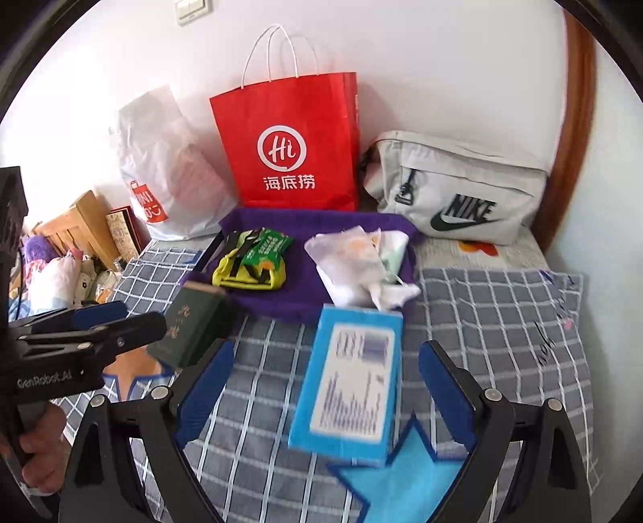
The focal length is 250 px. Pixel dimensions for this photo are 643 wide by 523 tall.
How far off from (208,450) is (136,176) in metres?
0.453

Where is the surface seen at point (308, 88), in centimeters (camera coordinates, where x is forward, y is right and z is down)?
(28.6, -2.6, -26.8)

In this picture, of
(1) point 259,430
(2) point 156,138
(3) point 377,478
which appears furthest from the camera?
(2) point 156,138

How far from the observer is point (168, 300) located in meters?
0.373

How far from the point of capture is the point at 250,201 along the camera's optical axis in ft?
1.521

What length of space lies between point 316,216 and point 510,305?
36.7cm

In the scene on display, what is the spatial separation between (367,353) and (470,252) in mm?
293

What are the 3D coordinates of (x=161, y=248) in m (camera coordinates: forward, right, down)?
(0.468, -0.372, -0.057)

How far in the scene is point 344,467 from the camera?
0.200 m

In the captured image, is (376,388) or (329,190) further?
(329,190)

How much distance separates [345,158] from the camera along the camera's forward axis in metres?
0.365

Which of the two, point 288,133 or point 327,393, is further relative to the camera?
point 288,133

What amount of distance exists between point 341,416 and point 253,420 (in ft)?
0.383

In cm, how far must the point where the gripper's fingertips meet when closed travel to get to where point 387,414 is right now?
12.0

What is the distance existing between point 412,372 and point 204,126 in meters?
0.614

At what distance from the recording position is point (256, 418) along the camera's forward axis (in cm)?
24.4

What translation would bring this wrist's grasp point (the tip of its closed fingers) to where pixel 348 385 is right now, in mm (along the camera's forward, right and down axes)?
(83, 19, 66)

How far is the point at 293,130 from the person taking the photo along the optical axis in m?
0.338

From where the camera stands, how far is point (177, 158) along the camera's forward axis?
1.126 ft

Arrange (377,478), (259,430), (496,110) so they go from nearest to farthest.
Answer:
(377,478) < (259,430) < (496,110)

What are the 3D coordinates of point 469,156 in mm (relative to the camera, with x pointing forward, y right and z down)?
(316, 229, -188)

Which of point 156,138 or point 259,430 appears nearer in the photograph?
point 259,430

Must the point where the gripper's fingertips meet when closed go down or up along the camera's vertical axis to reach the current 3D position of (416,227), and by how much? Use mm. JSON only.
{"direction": "up", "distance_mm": 112}

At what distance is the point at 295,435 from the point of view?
18.6cm

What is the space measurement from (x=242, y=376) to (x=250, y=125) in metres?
0.375

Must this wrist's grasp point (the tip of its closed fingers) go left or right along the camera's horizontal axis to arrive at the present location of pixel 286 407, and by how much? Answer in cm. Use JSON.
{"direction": "left", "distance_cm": 4.7}

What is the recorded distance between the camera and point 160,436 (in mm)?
47
